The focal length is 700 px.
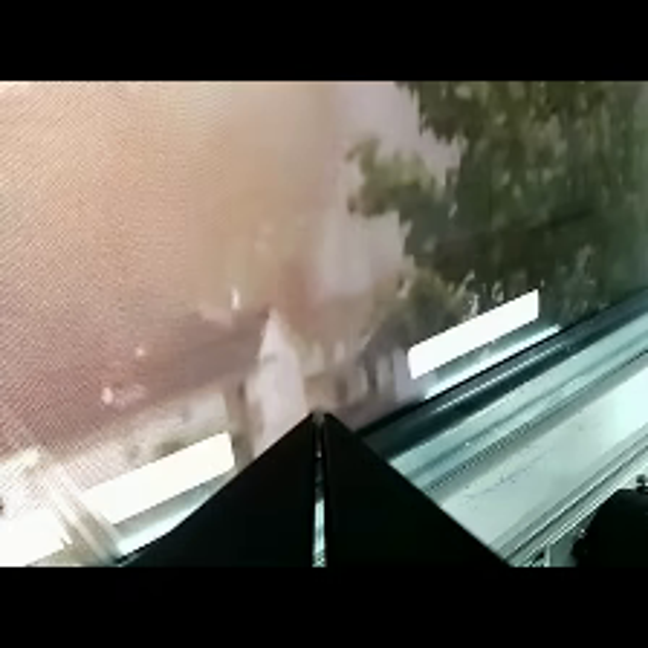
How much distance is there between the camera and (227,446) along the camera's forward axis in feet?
1.039

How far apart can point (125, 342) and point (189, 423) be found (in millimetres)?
50

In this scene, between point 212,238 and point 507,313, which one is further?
point 507,313

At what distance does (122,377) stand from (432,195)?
7.36 inches

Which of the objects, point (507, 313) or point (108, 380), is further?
point (507, 313)

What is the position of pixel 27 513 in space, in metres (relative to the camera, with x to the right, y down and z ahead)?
(-0.105, 0.068, 0.264)

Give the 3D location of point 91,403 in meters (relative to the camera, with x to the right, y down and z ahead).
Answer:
(-0.082, 0.027, 0.269)

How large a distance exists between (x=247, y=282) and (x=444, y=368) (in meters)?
0.155

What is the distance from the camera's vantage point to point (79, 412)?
0.267 m

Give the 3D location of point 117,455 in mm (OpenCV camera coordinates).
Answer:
(-75, 49, 282)

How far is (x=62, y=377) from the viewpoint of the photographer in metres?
0.260

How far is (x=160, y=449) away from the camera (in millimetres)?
295

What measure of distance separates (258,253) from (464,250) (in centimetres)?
14.1

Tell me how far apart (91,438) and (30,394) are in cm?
3.1

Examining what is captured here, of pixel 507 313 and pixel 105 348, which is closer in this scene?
pixel 105 348

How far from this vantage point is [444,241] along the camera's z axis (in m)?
0.377

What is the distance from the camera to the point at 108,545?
0.291 m

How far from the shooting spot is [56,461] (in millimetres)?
267

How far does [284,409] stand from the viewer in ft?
1.094

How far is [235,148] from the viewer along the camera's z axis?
0.927ft
